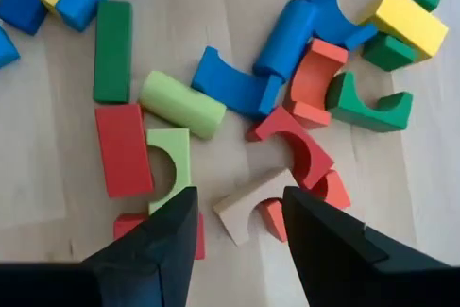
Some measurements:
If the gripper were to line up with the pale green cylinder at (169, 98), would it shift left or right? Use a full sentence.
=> To reach the pale green cylinder at (169, 98), the hand has to go left.
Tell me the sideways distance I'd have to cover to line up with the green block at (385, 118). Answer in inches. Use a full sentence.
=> Laterally, the green block at (385, 118) lies away from the gripper tips by 4.8 inches right.
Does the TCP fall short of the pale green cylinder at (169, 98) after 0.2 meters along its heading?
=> no
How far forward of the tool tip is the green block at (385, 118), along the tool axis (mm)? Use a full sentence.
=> Measured along the approach axis, the fingertips are short of the green block at (385, 118) by 131 millimeters.
